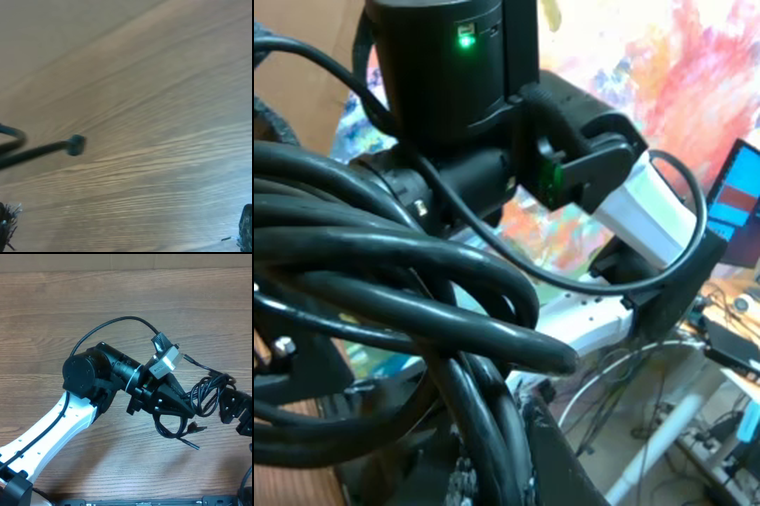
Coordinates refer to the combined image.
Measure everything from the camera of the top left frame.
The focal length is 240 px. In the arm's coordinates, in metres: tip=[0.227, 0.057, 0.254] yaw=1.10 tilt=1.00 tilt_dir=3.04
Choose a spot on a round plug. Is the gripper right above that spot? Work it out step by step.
Round plug: at (75, 145)
Where the gripper would land: (230, 239)
Offset right in the image ≈ -0.293 m
Offset up in the image ≈ 0.193 m
Image right, in the arm's axes = (cos(yaw), sin(yaw)) = (cos(1.10), sin(1.10)) = (0.454, 0.891)
Image up, in the arm's axes = (-sin(yaw), cos(yaw)) = (-0.891, 0.454)
Move = offset right · image right + offset up · image up = -0.293 · (0.454, 0.891) + 0.193 · (-0.891, 0.454) = (-0.305, -0.173) m
Goal = tip + move = (0.227, 0.057) + (-0.305, -0.173) = (-0.078, -0.116) m
Distance to move = √((-0.305)² + (-0.173)²) = 0.351 m
Lined up (within 0.02 m)? 0.351 ≥ 0.02, so no
